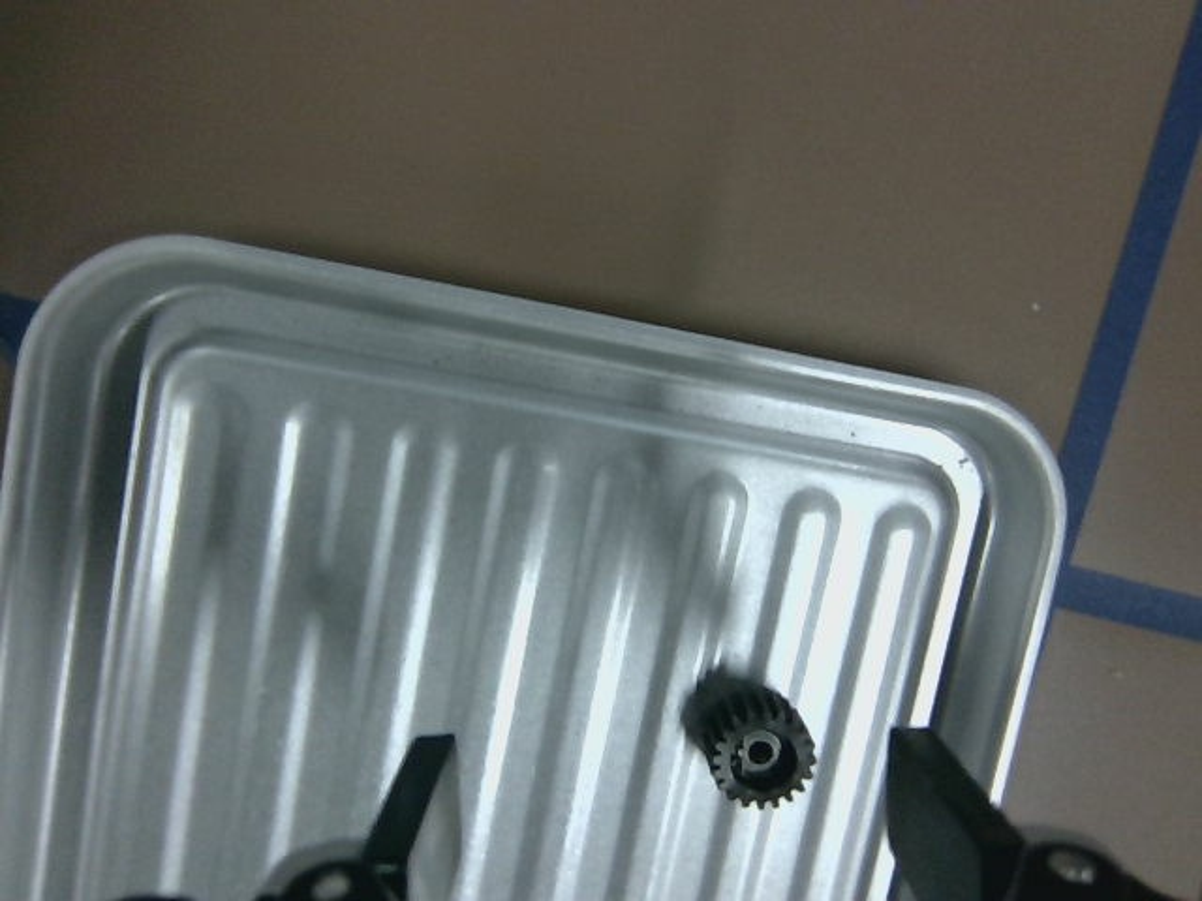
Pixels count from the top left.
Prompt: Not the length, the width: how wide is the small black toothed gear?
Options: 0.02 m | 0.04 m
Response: 0.02 m

